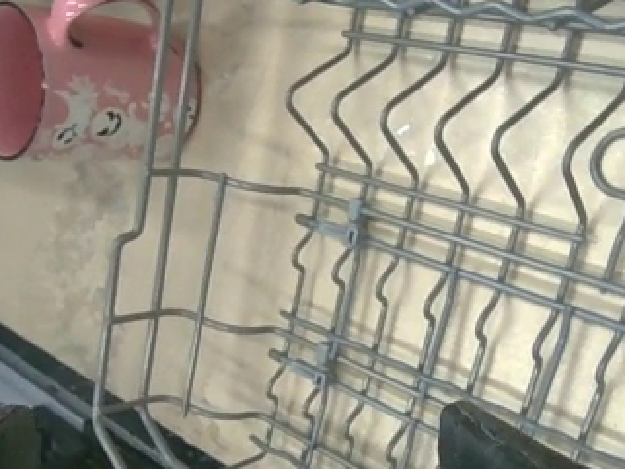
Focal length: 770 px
camera depth of the spot at pixel (368, 166) ... 42 centimeters
camera depth of the spot at pixel (544, 218) ... 36 centimeters
camera depth of the spot at pixel (256, 298) ... 48 centimeters
